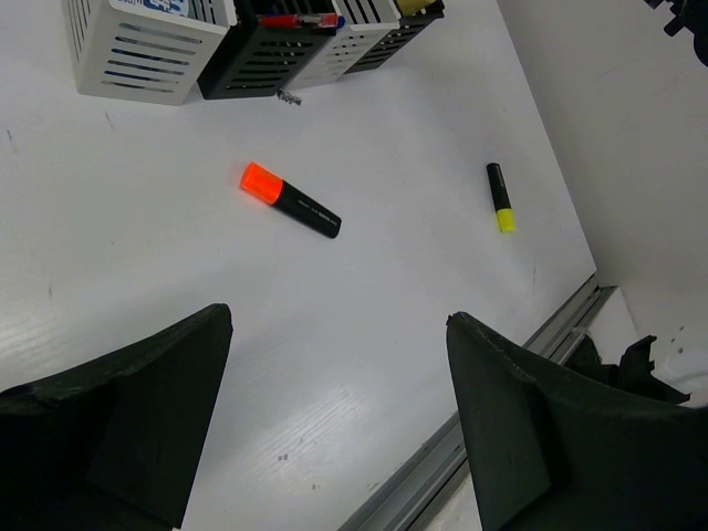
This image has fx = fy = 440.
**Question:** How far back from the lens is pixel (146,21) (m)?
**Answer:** around 0.258 m

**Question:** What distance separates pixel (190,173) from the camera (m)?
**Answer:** around 0.356 m

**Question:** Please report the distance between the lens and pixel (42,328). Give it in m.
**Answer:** around 0.274 m

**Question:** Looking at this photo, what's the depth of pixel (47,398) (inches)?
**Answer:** around 2.7 in

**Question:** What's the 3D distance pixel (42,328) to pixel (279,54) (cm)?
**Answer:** around 26.3 cm

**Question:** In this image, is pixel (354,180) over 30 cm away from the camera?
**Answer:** yes

